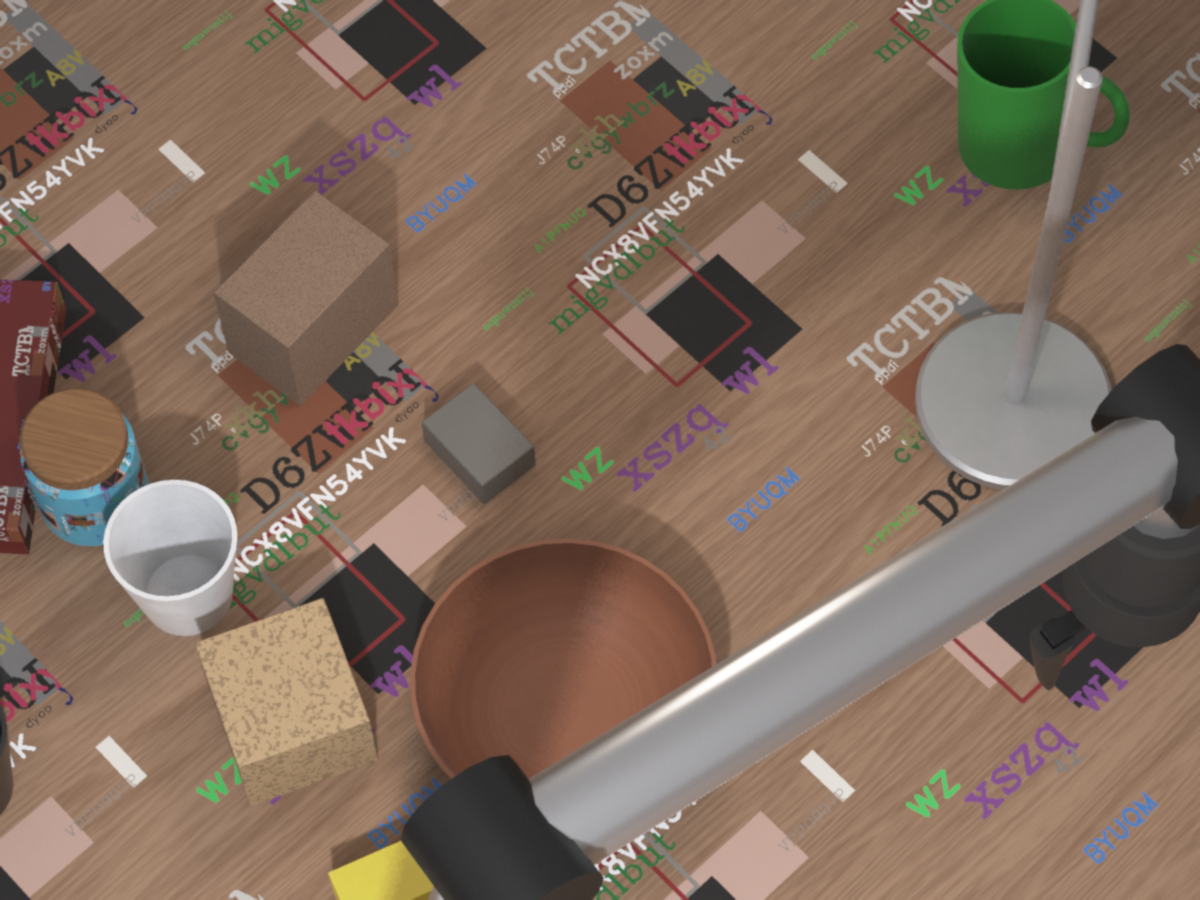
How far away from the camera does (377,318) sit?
2.084m

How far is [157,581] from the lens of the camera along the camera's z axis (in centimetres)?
200.6

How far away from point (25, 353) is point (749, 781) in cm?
55.2

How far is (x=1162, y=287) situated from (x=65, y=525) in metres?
0.747

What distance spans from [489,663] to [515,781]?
563 millimetres

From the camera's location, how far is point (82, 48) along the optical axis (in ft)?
7.208

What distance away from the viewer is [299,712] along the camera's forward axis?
189.4cm

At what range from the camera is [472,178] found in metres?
2.145

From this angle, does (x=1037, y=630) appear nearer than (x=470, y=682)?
Yes

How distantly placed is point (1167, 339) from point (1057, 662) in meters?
0.402

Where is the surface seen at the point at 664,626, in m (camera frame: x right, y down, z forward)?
(0.041, 0.111, 1.964)

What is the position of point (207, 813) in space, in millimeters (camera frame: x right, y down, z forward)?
(-245, 227, 1939)

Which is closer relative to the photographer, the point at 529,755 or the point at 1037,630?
the point at 1037,630

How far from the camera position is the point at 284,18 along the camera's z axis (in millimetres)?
2207

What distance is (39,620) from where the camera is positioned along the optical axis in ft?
6.558

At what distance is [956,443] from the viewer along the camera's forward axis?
2.034m

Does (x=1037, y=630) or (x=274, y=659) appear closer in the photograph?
(x=1037, y=630)
